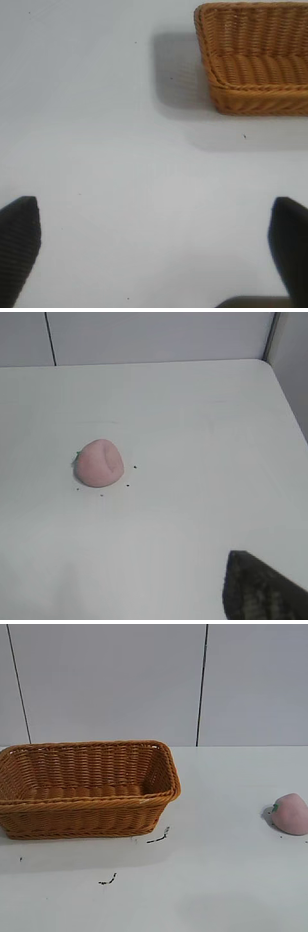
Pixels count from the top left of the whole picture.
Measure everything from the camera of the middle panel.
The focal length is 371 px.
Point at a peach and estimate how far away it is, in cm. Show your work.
Position in the image: (99, 464)
Edges: (74, 476), (120, 453)
Apparent size = sqrt((120 - 74)**2 + (476 - 453)**2) = 51 px
Physical size ~ 6.8 cm
Depth = focal length * physical size / apparent size = 371 * 6.8 / 51 = 49.5 cm
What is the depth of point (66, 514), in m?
0.456
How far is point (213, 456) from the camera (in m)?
0.512
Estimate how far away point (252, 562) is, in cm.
10.9
